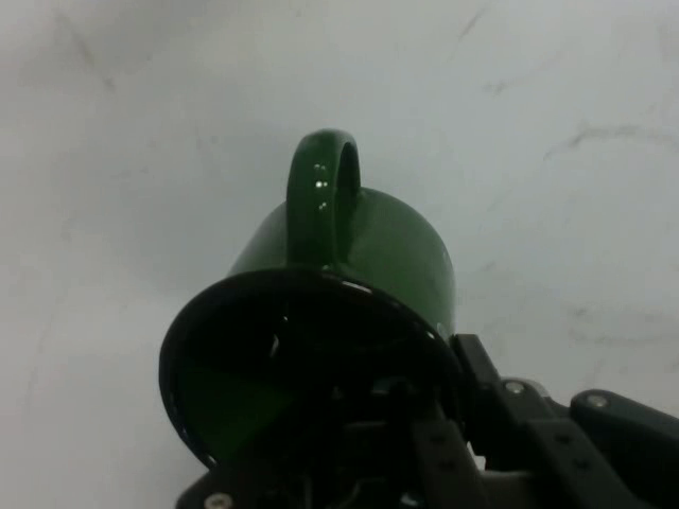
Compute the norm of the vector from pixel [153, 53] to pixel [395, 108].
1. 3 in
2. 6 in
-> 2
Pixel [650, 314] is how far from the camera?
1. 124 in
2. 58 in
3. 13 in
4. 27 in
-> 3
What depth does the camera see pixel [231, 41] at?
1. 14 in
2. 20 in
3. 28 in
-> 1
